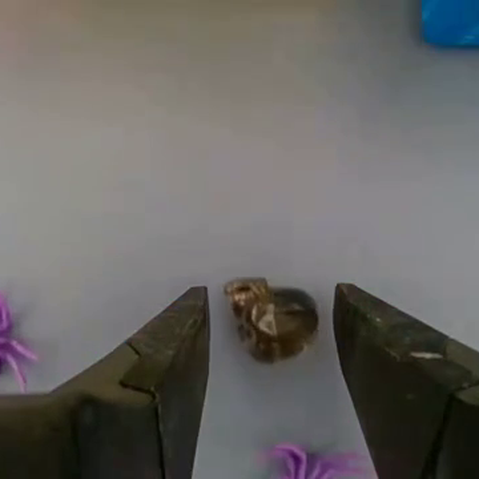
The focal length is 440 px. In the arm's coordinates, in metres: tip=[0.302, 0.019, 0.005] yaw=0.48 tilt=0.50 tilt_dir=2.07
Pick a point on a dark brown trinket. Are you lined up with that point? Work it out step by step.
Dark brown trinket: pixel (273, 319)
Going straight down, the gripper lands at: (269, 313)
Error right in the image ≈ 0.001 m
Error up in the image ≈ -0.002 m
Image right, in the arm's axes = (cos(yaw), sin(yaw)) = (cos(0.48), sin(0.48)) = (0.887, 0.462)
Image up, in the arm's axes = (-sin(yaw), cos(yaw)) = (-0.462, 0.887)
Move = error right × image right + error up × image up = 0.001 × (0.887, 0.462) + (-0.002) × (-0.462, 0.887) = (0.002, -0.001) m
Goal = tip + move = (0.302, 0.019) + (0.002, -0.001) = (0.304, 0.018) m
Distance to move = √(0.002² + (-0.001)²) = 0.002 m
Lined up (within 0.02 m)? 0.002 < 0.02, so yes
